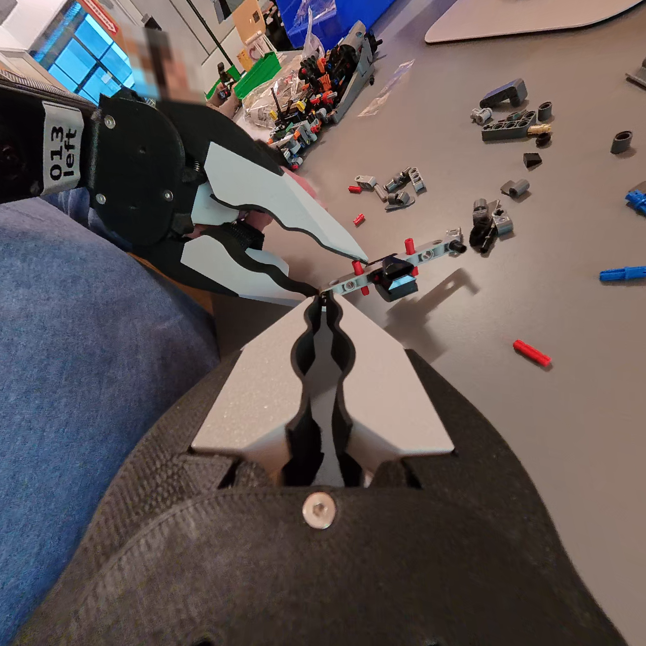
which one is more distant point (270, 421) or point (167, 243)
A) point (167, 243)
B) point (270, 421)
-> A
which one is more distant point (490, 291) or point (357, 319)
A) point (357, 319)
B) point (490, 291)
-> B
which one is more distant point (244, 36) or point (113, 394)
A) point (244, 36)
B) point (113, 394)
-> A
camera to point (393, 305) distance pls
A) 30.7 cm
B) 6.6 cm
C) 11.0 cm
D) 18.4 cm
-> D
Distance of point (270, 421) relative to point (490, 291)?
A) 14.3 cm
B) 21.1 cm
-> A
